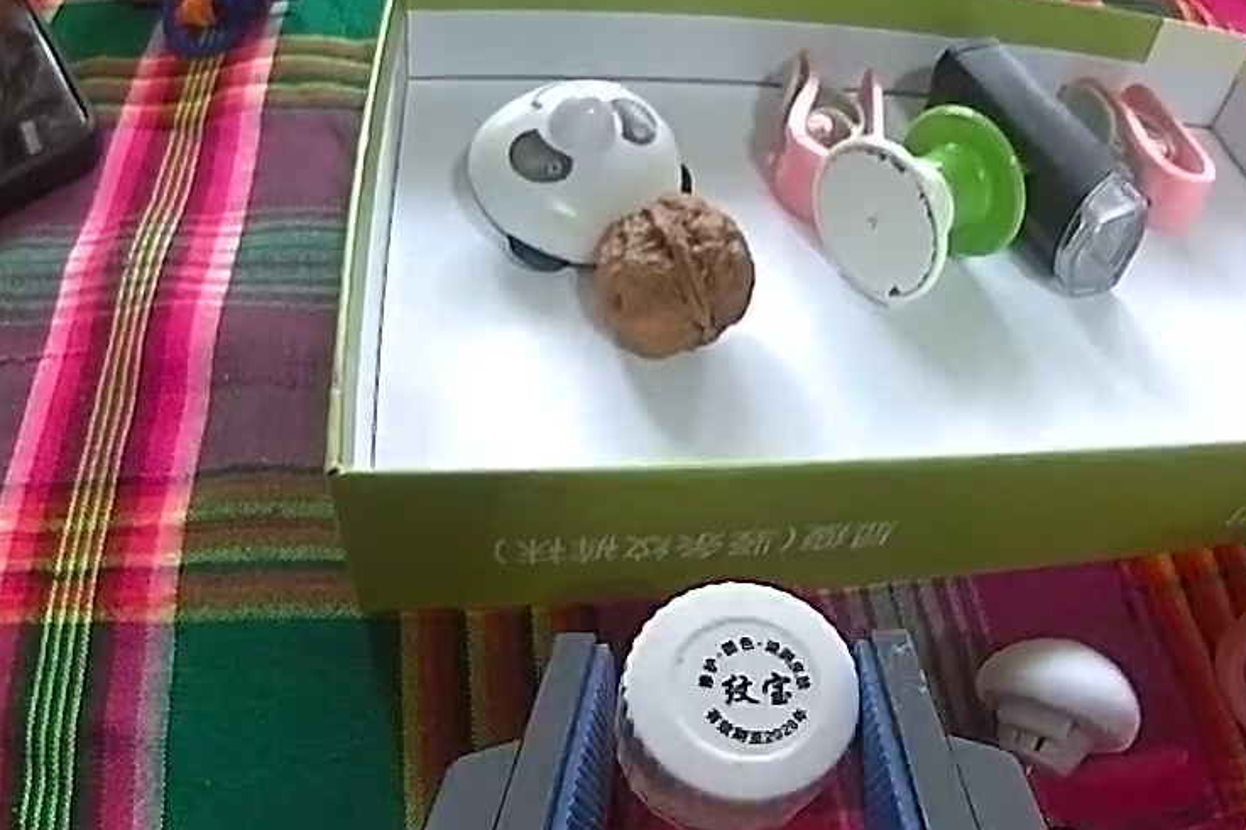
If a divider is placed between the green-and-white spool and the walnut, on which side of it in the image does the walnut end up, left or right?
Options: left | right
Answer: left
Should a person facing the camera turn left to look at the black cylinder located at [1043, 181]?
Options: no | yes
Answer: yes
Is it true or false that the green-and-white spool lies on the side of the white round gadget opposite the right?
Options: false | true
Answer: false
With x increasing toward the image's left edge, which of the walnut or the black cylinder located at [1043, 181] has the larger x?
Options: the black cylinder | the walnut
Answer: the walnut
